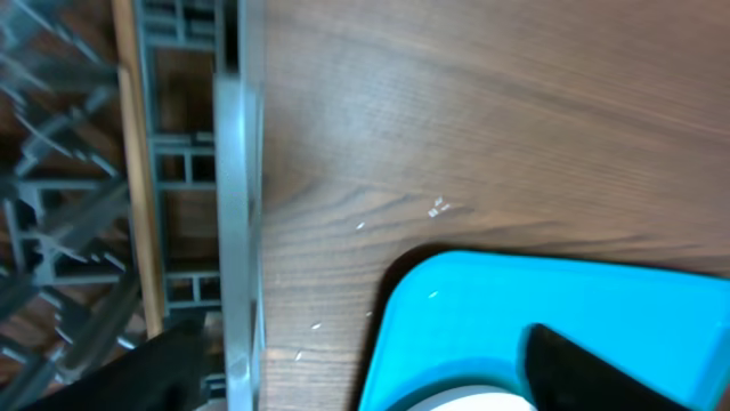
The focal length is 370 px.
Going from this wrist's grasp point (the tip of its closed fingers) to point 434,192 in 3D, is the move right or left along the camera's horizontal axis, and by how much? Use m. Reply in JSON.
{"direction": "right", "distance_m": 0.049}

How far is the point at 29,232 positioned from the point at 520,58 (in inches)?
12.06

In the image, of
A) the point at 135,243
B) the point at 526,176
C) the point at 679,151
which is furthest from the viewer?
the point at 679,151

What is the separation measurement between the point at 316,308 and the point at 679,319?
373 mm

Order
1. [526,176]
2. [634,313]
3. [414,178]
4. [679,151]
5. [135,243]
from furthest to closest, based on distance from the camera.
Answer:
[634,313] > [679,151] > [526,176] > [414,178] > [135,243]

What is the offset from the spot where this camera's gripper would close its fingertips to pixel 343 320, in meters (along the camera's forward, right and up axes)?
(0.175, -0.015, -0.049)

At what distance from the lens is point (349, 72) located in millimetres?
223

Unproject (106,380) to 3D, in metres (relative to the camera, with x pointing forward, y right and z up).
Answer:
(0.062, -0.044, -0.029)

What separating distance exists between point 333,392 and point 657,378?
1.163 feet

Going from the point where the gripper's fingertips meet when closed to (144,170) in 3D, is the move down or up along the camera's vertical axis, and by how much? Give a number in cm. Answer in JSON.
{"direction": "up", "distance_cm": 5.1}

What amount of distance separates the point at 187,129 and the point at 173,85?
24 mm

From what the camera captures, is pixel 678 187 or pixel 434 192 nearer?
pixel 434 192

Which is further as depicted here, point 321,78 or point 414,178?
point 414,178

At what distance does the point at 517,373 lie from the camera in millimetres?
332

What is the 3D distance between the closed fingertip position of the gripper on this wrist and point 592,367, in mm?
51

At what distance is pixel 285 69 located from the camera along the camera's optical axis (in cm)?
21.3

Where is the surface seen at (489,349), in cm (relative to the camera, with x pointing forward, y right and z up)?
(31.4, 10.5, -12.2)

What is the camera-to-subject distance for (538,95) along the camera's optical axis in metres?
0.26

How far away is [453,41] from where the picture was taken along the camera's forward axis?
0.768 feet

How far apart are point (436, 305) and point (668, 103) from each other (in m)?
0.25

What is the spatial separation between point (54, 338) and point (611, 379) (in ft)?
0.91

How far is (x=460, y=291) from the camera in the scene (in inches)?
11.29

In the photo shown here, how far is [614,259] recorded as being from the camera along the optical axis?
327 millimetres

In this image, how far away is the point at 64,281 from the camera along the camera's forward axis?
0.20 m

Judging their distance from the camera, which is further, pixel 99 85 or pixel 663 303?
pixel 663 303

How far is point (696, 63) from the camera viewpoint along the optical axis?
29.0cm

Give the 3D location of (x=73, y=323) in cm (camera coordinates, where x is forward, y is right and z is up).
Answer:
(20.0, -16.0, -6.4)
